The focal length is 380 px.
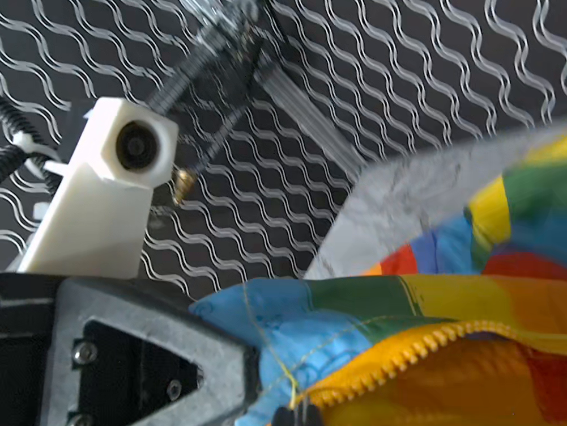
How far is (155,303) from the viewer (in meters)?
0.131

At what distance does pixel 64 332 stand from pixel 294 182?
0.685 metres

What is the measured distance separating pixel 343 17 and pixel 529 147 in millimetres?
328

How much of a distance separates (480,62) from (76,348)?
1.875 feet

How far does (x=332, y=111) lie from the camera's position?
2.585ft

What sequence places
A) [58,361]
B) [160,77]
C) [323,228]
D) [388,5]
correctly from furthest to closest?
[323,228] → [160,77] → [388,5] → [58,361]

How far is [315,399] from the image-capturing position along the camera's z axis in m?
0.106

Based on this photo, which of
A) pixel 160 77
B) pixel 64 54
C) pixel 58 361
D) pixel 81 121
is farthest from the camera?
pixel 160 77

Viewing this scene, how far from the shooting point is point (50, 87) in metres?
0.600

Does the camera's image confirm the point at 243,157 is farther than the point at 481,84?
Yes

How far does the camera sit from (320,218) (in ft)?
2.735

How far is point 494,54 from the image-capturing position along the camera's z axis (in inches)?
19.70

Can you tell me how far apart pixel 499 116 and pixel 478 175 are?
0.350 feet

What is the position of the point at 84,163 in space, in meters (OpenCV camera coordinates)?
(-0.084, -0.020, 0.165)

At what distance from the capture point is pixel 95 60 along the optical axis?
63.2 centimetres

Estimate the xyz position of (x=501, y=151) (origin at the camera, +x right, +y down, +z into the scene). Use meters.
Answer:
(0.305, -0.080, 0.522)

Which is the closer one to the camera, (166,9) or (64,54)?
(64,54)

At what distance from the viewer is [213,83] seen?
0.719 metres

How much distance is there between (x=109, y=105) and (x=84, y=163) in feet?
0.084

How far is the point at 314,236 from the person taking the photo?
0.826m

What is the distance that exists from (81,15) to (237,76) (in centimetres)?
26.2

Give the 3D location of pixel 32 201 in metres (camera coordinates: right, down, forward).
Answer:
(-0.374, -0.017, 0.583)

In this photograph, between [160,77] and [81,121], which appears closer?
[81,121]
